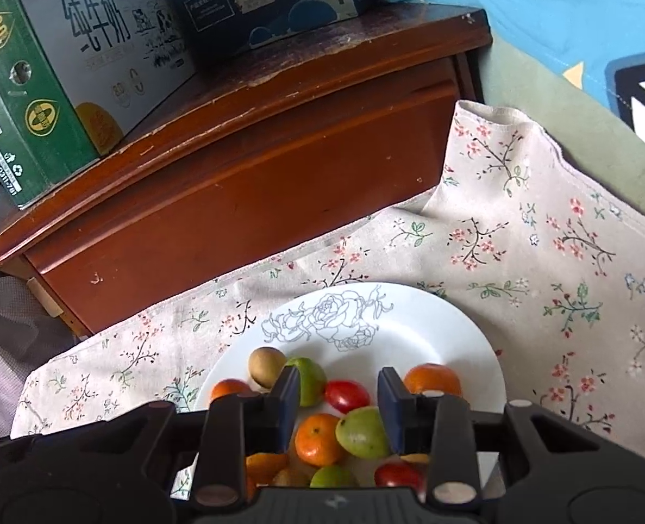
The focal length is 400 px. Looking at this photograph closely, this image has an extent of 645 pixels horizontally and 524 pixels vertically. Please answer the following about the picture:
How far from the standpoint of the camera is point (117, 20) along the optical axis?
32.1cm

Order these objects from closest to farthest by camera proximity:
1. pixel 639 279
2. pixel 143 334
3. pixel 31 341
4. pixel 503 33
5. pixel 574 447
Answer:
pixel 574 447 → pixel 639 279 → pixel 503 33 → pixel 143 334 → pixel 31 341

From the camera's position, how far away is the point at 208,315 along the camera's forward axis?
34.5 cm

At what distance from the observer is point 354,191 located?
34.6 cm

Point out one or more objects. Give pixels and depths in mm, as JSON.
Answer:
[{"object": "plate", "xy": [449, 328], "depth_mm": 249}, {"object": "tomato", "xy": [347, 394], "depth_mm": 229}]

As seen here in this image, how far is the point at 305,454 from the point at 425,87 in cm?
27.8

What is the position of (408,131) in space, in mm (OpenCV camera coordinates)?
(70, -109, 319)

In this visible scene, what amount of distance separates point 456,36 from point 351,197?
0.539 feet

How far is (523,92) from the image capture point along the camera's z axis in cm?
24.7

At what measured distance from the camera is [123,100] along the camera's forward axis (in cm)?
31.9

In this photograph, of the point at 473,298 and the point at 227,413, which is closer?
the point at 227,413

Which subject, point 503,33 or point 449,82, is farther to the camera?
point 449,82

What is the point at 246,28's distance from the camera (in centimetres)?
45.4

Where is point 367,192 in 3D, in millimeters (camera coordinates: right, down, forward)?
(39, -61, 349)

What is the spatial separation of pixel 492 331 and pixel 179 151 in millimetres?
255

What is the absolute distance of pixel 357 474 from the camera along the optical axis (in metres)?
0.200

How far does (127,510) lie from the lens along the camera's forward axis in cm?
4.7

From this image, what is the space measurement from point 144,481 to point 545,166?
0.896ft
